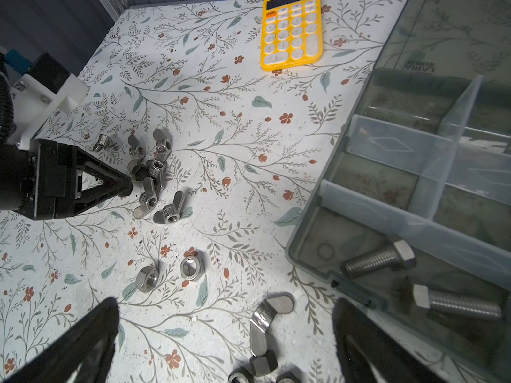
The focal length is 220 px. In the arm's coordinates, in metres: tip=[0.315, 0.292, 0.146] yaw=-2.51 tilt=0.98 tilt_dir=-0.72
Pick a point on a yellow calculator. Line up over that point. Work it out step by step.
Yellow calculator: pixel (291, 47)
Where the gripper would land: (264, 306)
Gap right in the picture ~ 0.069 m
Gap up in the picture ~ 0.309 m
Picture right, in the arm's axes = (cos(yaw), sin(yaw)) = (cos(-2.51), sin(-2.51)) = (-0.807, -0.590)
Picture up, in the arm's axes = (-sin(yaw), cos(yaw)) = (0.590, -0.807)
Move = gap right * picture right + gap up * picture up = 0.069 * (-0.807, -0.590) + 0.309 * (0.590, -0.807) = (0.127, -0.290) m
Target = tip + move = (0.315, 0.292) + (0.127, -0.290) = (0.442, 0.002) m
Distance to move = sqrt(0.127**2 + (-0.290)**2) = 0.317 m
Lined up already (within 0.02 m)? 0.317 >= 0.02, so no
